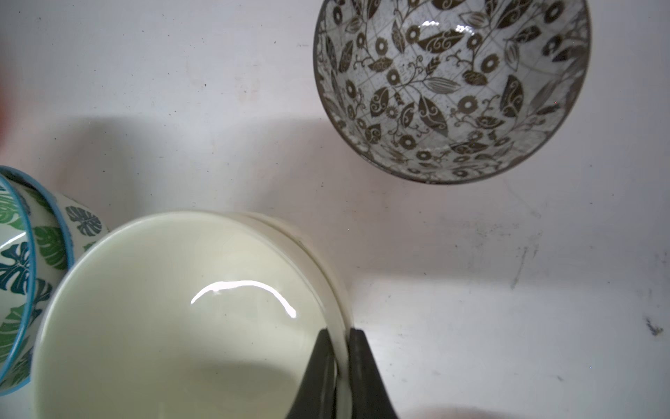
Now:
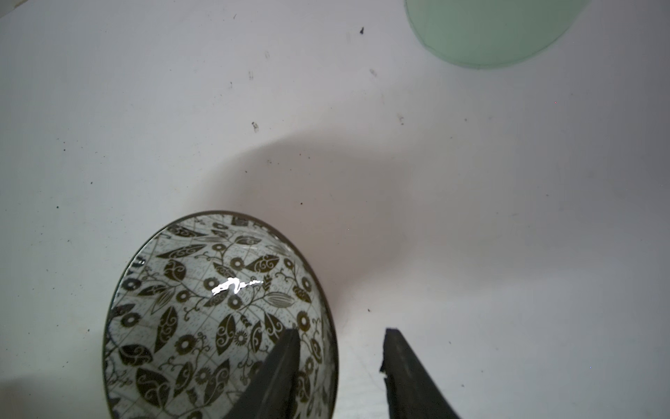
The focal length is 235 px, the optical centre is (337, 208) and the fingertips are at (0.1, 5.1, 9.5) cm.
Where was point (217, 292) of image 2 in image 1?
[381, 59]
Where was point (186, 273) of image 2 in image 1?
[375, 14]
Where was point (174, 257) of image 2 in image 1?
out of view
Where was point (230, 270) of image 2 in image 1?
[401, 40]
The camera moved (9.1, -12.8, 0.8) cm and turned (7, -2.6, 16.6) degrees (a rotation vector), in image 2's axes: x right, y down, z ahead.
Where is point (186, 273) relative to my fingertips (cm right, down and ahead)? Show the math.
Match in image 1: (375, 14)
Lens distortion: small
Without the rotation = (375, 14) rotated by (-7, 2.6, -16.6) degrees = (334, 53)
Parallax in y = 53 − 273 = -220 px
Pixels from centre = 53 − 208 = -155 px
Depth = (focal length × move down − pixels from centre × move ahead) ÷ parallax = (235 × (-12.8) − (-155) × 0.8) ÷ (-220) = (-3008 − (-124)) ÷ (-220) = -2884 ÷ (-220) = 13.1 cm
Right of the camera ≈ -8.5 cm
Down from the camera ≈ 3.4 cm
From the fingertips = (right, down, depth) − fingertips = (-8.5, 3.4, 13.1) − (0.1, 5.1, 9.5) = (-8.6, -1.7, 3.6) cm
Between the fingers? no
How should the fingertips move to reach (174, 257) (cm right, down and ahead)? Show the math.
Match in image 1: out of view, so can't triangulate
Depth ≈ 12.8 cm
Right of the camera ≈ -8.9 cm
Down from the camera ≈ 2.5 cm
From the fingertips = (right, down, depth) − fingertips = (-8.9, 2.5, 12.8) − (0.1, 5.1, 9.5) = (-9.0, -2.6, 3.3) cm
Between the fingers? no
